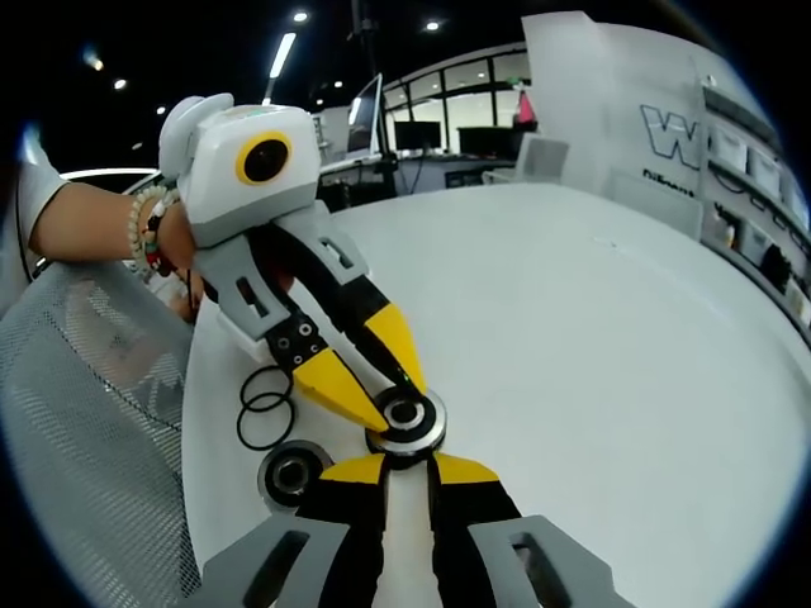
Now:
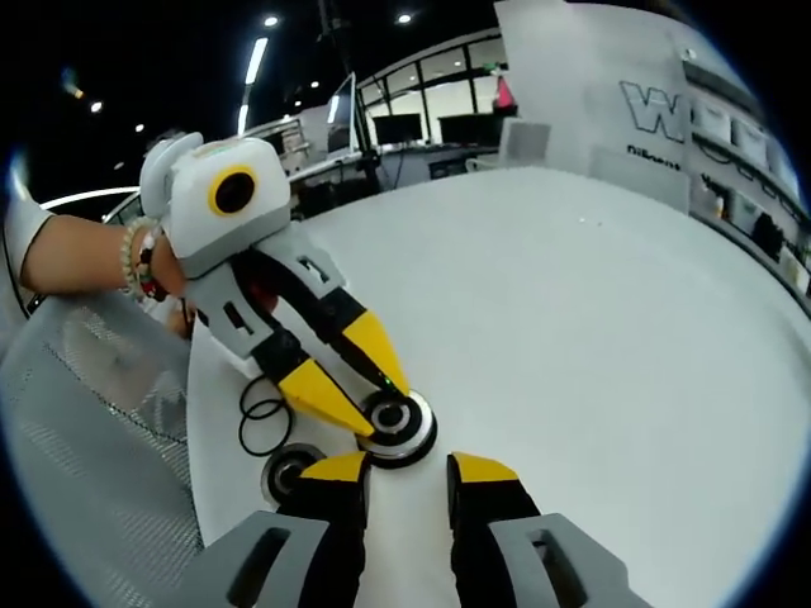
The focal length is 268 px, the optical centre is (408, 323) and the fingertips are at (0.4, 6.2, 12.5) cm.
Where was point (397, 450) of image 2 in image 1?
[409, 448]
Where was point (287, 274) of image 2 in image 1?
[308, 254]
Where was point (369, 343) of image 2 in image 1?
[391, 337]
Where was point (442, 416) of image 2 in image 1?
[455, 417]
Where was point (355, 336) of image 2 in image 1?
[377, 328]
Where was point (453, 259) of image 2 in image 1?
[471, 265]
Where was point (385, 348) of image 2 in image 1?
[407, 344]
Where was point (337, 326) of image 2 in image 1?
[359, 315]
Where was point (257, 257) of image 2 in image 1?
[277, 234]
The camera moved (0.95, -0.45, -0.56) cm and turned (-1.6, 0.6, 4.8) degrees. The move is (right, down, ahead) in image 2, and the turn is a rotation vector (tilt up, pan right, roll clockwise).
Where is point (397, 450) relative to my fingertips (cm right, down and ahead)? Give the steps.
Match in image 1: (409, 448)
Lens distortion: too large to triangulate
Depth ≈ 11.9 cm
Right of the camera ≈ -0.5 cm
Down from the camera ≈ 6.1 cm
From the fingertips = (right, down, depth) - fingertips = (-0.5, 6.1, 11.9) - (0.4, 6.2, 12.5) = (-0.9, -0.1, -0.6) cm
Would the fingertips close on that exact spot? yes
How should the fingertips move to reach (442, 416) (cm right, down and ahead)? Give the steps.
Match in image 1: (455, 417)
Lens distortion: too large to triangulate
Depth ≈ 14.8 cm
Right of the camera ≈ 2.0 cm
Down from the camera ≈ 5.4 cm
From the fingertips = (right, down, depth) - fingertips = (2.0, 5.4, 14.8) - (0.4, 6.2, 12.5) = (1.6, -0.8, 2.3) cm
Would the fingertips close on that exact spot? no
